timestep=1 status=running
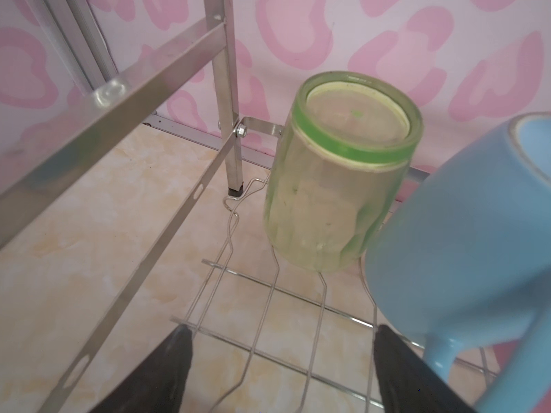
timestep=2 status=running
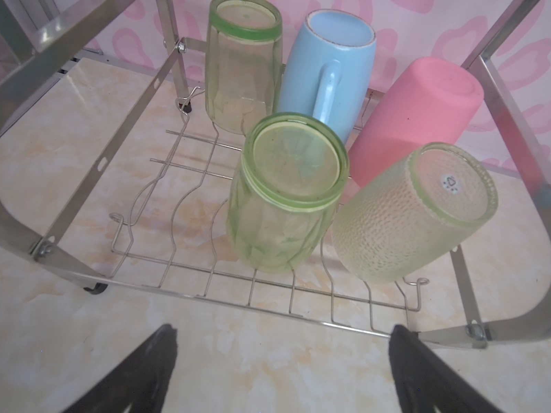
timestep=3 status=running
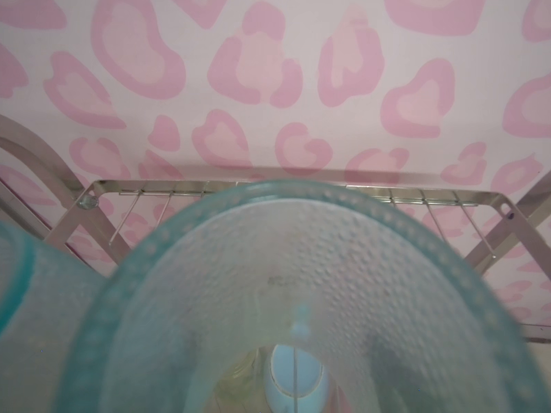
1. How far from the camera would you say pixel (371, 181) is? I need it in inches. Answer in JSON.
{"estimate_in": 9.9}
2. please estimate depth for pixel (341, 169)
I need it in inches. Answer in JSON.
{"estimate_in": 9.6}
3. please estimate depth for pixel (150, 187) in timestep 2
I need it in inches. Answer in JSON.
{"estimate_in": 10.3}
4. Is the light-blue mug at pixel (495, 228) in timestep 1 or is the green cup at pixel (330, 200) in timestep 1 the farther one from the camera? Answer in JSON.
{"estimate": "green cup"}
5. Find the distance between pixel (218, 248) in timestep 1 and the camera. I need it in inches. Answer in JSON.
{"estimate_in": 8.6}
